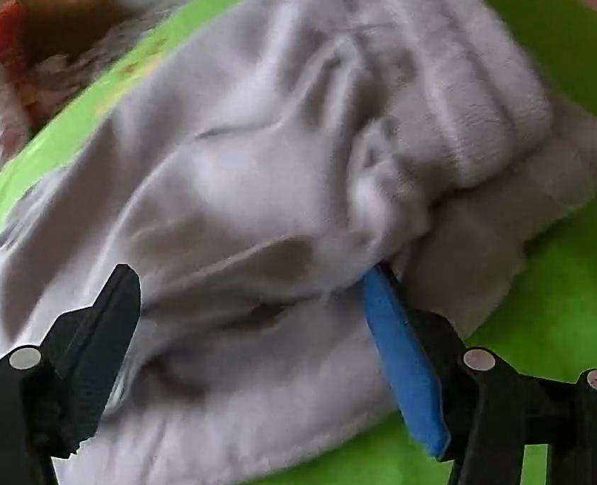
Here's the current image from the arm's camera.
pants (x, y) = column 250, row 178
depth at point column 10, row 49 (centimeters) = 122.3
